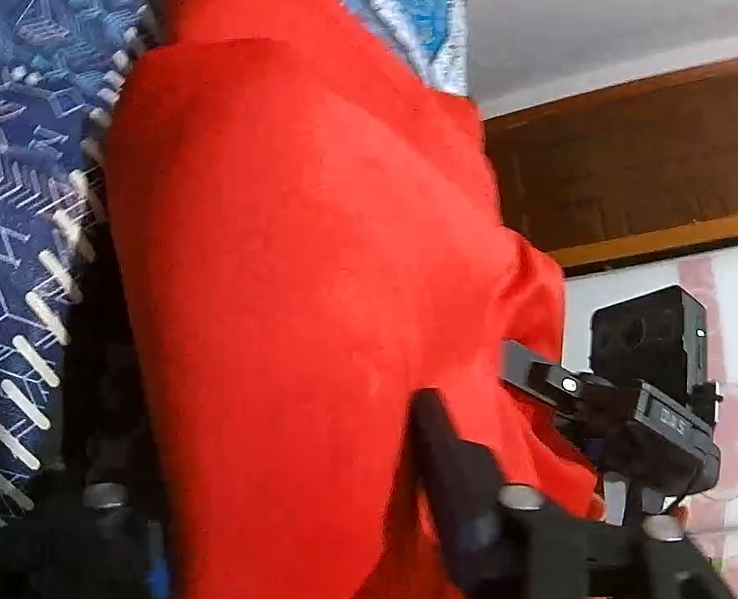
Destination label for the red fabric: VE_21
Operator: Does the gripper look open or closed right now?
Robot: At least partly open
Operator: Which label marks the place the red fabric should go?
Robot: The red fabric should go to VE_21.
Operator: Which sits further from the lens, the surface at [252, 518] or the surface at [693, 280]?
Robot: The surface at [693, 280] lies farther out.
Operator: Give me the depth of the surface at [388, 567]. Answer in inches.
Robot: It's roughly 3.8 inches from the lens.
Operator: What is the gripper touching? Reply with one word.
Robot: Fabric
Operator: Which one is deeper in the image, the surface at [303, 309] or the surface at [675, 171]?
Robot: The surface at [675, 171], by depth.
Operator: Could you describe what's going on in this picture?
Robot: A large piece of smooth red fabric fills the middle of the view, with black gripper parts along the bottom edge. Blue fabric with a pale geometric pattern is on the left, and another black gripper-like device is at the right. A brown panel and a pale wall or ceiling are visible in the background.
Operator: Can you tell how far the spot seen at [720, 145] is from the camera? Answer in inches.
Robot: About 59.0 inches.
